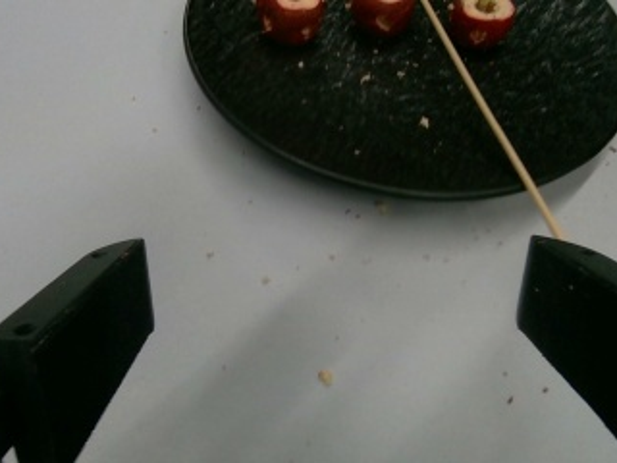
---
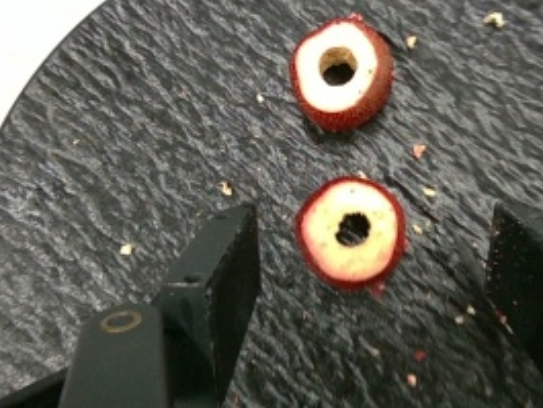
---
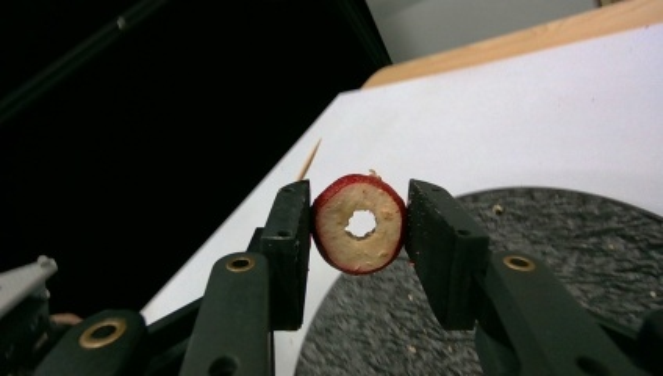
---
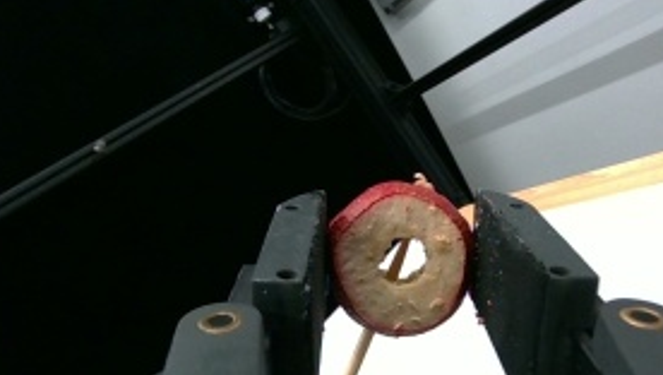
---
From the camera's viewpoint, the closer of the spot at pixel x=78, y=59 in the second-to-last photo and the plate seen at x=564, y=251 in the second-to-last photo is the plate seen at x=564, y=251 in the second-to-last photo.
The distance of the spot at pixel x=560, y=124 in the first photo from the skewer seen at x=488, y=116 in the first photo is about 3 cm.
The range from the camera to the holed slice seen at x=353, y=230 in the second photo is 12 cm.
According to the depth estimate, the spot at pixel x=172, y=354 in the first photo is 14 cm from the camera.
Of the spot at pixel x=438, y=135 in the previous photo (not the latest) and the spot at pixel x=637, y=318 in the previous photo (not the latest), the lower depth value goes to the spot at pixel x=637, y=318 in the previous photo (not the latest).
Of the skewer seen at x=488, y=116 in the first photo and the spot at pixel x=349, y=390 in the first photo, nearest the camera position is the spot at pixel x=349, y=390 in the first photo.
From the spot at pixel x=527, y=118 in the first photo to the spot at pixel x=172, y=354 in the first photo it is 17 cm.
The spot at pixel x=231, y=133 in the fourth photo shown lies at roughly 140 cm from the camera.
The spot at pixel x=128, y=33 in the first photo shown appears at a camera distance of 22 cm.
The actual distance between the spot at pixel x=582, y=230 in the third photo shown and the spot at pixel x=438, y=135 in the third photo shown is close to 18 cm.
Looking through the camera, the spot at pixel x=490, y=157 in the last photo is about 172 cm away.
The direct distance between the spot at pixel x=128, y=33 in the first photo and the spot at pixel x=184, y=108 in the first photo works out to 6 cm.
